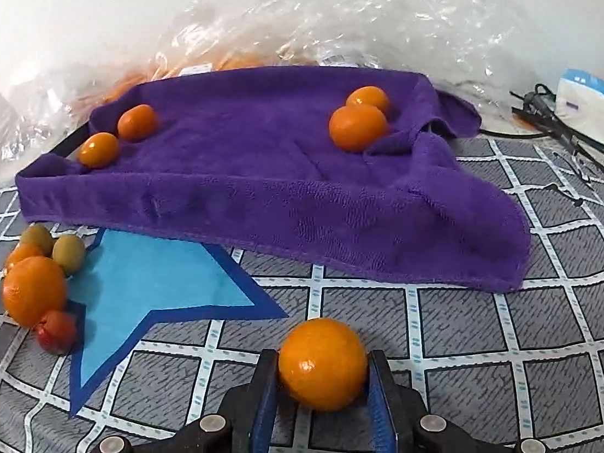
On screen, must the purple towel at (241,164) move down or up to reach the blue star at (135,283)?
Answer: Down
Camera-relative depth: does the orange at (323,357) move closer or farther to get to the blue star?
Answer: Farther
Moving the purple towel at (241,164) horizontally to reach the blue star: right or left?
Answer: Left
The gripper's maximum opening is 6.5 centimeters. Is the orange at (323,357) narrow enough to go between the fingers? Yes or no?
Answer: Yes
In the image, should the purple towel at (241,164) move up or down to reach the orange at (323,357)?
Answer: Down
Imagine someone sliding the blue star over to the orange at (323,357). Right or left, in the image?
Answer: Right
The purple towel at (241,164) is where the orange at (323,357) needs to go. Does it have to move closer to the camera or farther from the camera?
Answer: Farther
